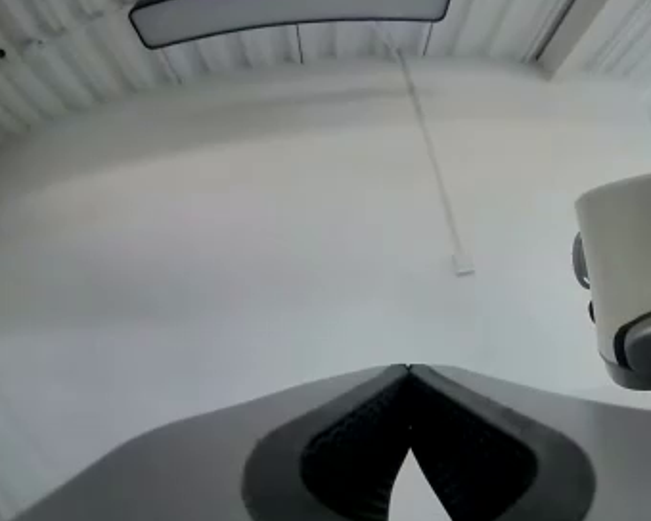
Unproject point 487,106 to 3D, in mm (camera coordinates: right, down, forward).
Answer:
(798, -799, 1189)

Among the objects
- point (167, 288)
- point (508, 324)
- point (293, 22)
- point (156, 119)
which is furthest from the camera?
point (156, 119)

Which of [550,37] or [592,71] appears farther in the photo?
[592,71]

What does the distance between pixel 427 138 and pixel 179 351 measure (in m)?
1.365

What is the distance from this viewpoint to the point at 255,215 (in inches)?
47.04

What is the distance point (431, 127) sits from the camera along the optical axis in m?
1.191

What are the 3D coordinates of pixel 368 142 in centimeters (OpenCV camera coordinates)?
(17.4, -52.1, 120.8)

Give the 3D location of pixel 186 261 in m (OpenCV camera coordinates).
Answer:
(-0.563, 0.011, 1.192)

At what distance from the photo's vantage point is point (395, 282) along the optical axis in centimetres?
106.3

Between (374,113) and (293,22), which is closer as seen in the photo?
(293,22)

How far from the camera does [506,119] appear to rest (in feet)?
3.800

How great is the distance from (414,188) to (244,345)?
90.3 centimetres

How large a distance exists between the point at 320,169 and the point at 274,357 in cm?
75.8

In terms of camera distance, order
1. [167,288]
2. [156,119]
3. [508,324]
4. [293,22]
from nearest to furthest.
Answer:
1. [293,22]
2. [508,324]
3. [167,288]
4. [156,119]

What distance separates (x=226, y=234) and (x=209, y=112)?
66.8 cm

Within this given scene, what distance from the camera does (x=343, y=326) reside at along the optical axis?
1.056 m

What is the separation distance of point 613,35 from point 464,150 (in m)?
1.473

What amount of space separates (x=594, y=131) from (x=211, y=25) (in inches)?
78.13

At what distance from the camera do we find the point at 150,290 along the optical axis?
1190 millimetres

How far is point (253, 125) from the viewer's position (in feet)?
4.266

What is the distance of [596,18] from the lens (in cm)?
72.1

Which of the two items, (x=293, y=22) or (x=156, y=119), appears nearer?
(x=293, y=22)

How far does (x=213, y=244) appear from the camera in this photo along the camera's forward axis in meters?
1.193
